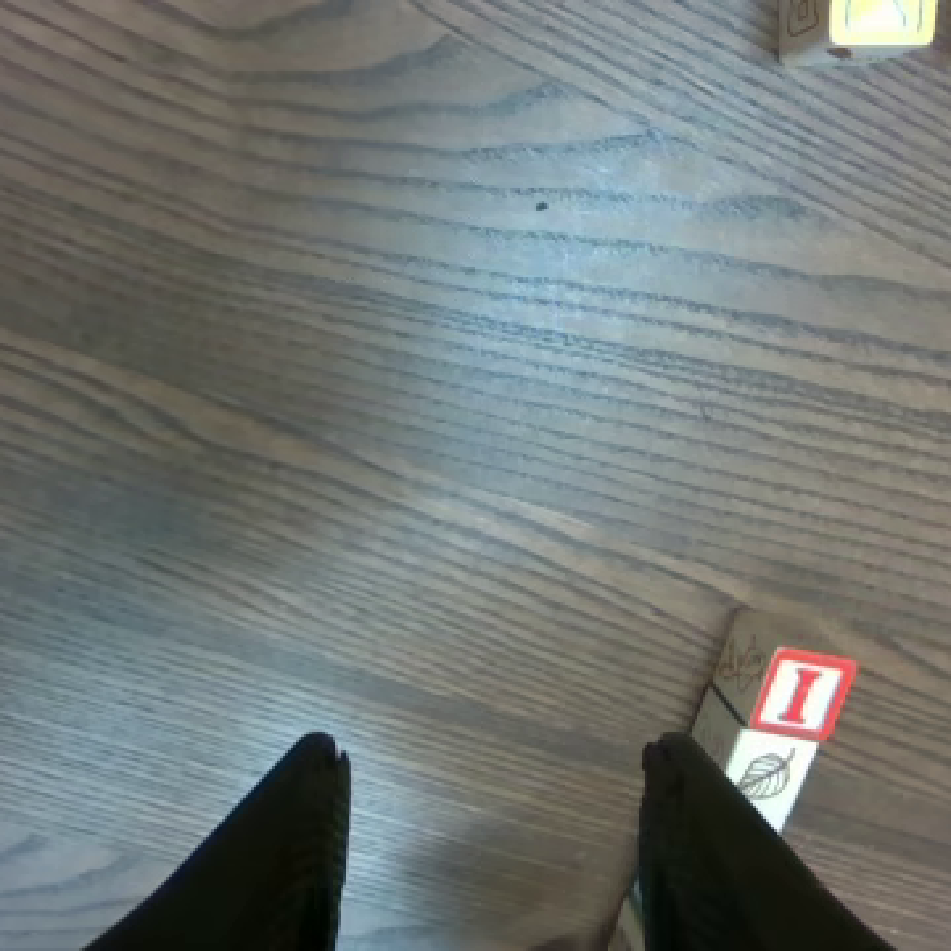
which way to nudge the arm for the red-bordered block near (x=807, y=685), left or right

Right.

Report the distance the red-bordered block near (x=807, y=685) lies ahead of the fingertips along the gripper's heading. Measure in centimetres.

About 14.8 centimetres.

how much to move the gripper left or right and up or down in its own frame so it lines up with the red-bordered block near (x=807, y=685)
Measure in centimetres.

10.4 centimetres right / 10.9 centimetres down.

